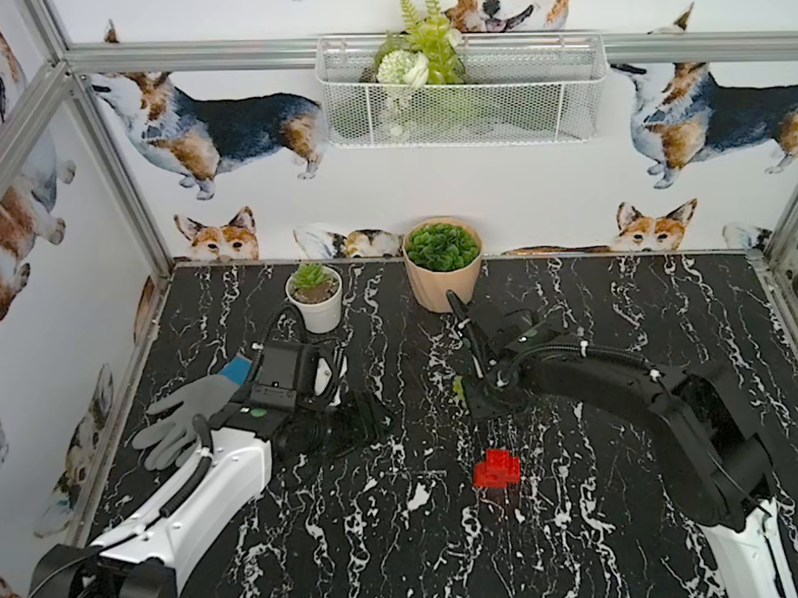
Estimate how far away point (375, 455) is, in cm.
97.9
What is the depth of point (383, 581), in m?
0.860
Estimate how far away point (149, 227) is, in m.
1.184
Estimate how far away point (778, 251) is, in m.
1.254
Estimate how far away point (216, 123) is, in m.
1.054
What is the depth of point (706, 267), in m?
1.239
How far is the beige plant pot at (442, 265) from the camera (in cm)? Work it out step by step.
Real span: about 13.1 cm
Edges: (402, 265), (481, 265)
Span in the image = 481 - 402 = 79 px
Focal length: about 650 px
Distance = focal length * real span / span in the image = 650 * 13.1 / 79 = 107.8 cm
